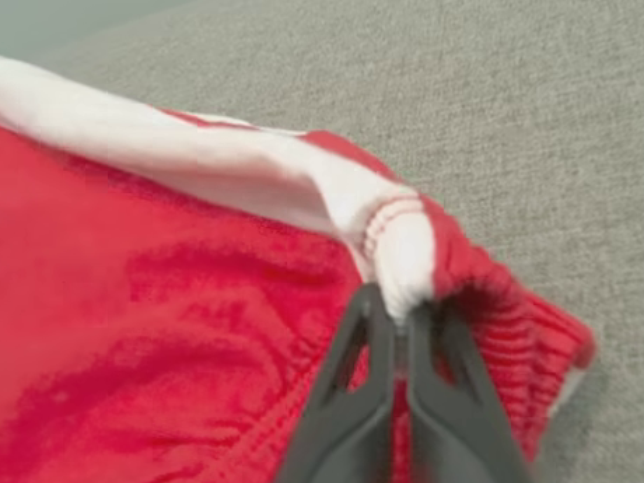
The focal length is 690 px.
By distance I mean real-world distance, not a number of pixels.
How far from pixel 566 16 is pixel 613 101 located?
42mm

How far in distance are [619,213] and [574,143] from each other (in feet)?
0.077

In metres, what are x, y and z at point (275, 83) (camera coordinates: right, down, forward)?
(-0.014, -0.049, 0.214)

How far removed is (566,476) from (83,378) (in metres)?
0.097

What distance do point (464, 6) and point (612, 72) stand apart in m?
0.063

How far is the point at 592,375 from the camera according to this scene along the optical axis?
10.6cm

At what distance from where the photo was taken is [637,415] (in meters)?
0.099

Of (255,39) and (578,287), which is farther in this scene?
(255,39)

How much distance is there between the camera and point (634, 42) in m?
0.158

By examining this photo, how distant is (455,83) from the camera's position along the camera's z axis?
0.176 metres

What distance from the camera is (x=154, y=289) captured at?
15.9 centimetres

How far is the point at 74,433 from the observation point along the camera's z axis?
14.3 cm

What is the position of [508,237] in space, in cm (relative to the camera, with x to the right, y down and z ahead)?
(3.7, -0.1, 13.2)

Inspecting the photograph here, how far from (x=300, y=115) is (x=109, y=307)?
7.4 centimetres

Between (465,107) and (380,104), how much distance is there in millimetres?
26

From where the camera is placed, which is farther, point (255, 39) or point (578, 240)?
point (255, 39)

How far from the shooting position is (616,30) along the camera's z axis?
16.5 cm

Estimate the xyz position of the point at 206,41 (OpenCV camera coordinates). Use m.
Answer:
(-0.043, -0.076, 0.265)

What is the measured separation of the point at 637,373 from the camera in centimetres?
10.3

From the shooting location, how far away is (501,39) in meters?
0.181
